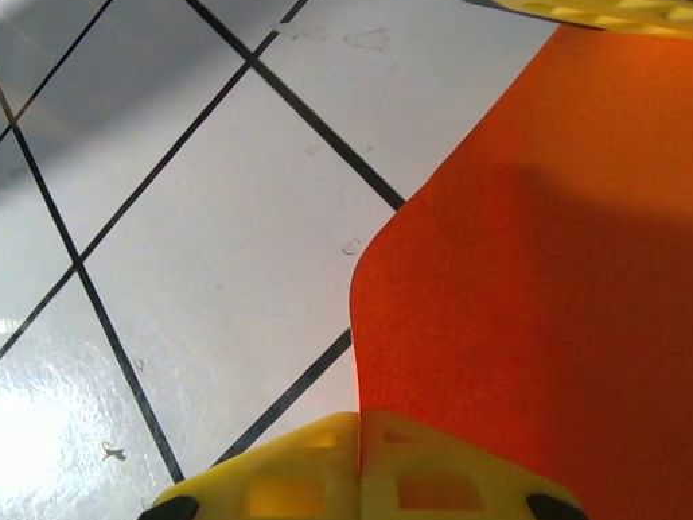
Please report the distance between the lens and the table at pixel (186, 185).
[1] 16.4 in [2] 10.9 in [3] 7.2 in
3

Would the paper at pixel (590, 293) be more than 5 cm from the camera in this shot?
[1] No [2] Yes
2

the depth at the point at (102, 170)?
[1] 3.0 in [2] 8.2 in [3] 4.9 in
2

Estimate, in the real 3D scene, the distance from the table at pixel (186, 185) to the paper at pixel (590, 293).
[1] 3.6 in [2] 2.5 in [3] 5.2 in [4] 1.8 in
3

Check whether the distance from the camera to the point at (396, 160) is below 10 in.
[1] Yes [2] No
1

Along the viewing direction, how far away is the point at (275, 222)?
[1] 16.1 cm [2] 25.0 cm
1

